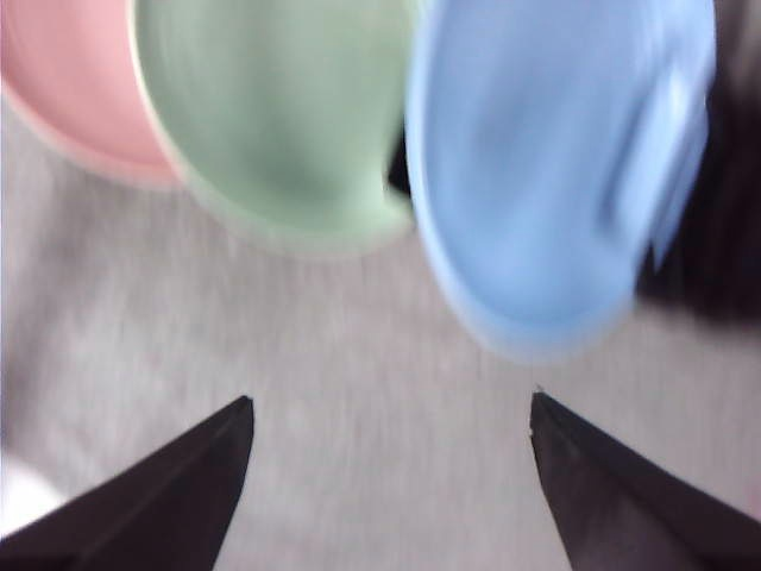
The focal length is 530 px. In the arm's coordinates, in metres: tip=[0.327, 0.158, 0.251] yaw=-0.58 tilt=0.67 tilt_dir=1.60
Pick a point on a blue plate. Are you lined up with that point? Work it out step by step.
Blue plate: pixel (547, 179)
Going straight down, the gripper lands at: (542, 390)
Gap right in the image ~ 0.020 m
Gap up in the image ~ 0.098 m
Image right, in the arm's axes = (cos(yaw), sin(yaw)) = (cos(-0.58), sin(-0.58)) = (0.836, -0.548)
Image up, in the arm's axes = (-sin(yaw), cos(yaw)) = (0.548, 0.836)
Move = gap right * image right + gap up * image up = 0.020 * (0.836, -0.548) + 0.098 * (0.548, 0.836) = (0.070, 0.071) m
Target = tip + move = (0.327, 0.158) + (0.070, 0.071) = (0.397, 0.229) m
Length of the move = sqrt(0.070**2 + 0.071**2) = 0.100 m
Lined up (within 0.02 m)? 0.100 >= 0.02, so no
